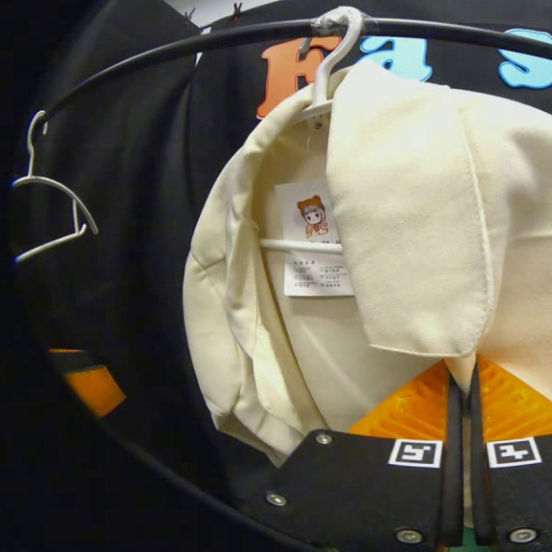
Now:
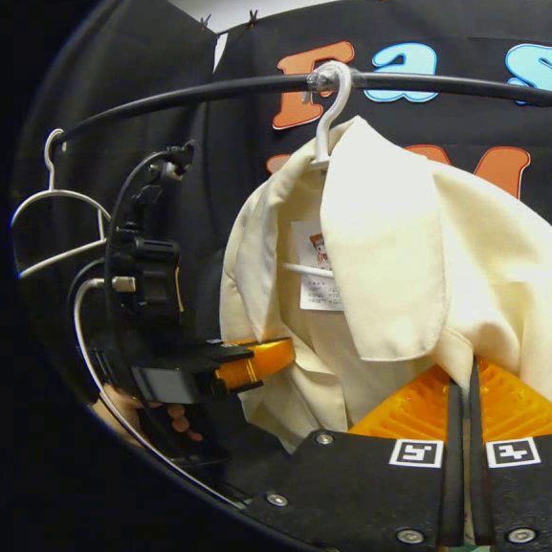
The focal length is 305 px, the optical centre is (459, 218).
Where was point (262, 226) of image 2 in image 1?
[245, 185]
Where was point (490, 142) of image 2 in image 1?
hidden
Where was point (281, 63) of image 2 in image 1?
[266, 53]
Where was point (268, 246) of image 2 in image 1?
[248, 211]
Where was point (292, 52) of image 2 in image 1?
[277, 40]
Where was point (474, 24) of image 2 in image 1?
[463, 10]
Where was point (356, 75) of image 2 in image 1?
[367, 19]
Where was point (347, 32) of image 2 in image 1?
hidden
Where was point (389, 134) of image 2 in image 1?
hidden
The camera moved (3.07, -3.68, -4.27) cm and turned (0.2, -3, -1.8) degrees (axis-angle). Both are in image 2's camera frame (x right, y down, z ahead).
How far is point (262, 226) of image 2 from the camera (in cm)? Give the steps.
Match in image 1: (245, 185)
Lens distortion: too large to triangulate
Depth ≈ 21.9 cm
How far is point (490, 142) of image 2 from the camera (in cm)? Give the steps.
Match in image 1: hidden, so can't triangulate
Depth ≈ 84.5 cm
